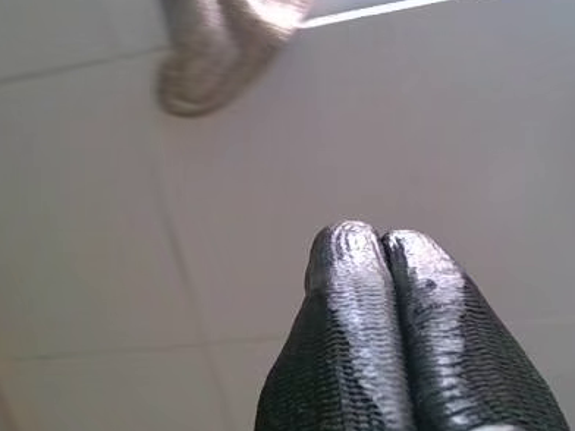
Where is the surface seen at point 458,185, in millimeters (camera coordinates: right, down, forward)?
(118, -21, 403)

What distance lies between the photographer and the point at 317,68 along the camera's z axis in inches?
15.40

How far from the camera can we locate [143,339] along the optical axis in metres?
0.525

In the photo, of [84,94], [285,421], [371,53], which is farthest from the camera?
[84,94]

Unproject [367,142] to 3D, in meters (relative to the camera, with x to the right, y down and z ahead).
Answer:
(0.055, -0.050, 0.405)

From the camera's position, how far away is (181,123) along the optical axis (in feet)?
1.410

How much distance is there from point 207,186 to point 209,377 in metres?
0.179

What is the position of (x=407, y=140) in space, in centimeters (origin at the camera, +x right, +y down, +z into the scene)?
(8.1, -5.1, 39.8)

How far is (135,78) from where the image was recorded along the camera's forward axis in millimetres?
424

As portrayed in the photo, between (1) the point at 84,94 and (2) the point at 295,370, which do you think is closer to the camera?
(2) the point at 295,370

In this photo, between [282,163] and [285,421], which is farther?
[282,163]

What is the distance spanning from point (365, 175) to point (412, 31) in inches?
4.05

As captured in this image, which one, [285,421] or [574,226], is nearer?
[285,421]

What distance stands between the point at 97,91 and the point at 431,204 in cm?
25.2

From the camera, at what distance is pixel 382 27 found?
0.372 meters

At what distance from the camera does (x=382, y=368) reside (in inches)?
2.44

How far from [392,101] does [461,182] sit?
2.91 inches

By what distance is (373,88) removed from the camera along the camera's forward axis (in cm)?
38.9

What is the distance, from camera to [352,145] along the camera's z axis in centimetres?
40.8

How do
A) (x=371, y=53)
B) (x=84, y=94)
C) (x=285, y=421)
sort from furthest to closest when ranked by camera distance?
(x=84, y=94) → (x=371, y=53) → (x=285, y=421)

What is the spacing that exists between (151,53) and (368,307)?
0.379 m

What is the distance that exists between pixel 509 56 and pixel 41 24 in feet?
1.050

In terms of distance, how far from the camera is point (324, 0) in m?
0.443
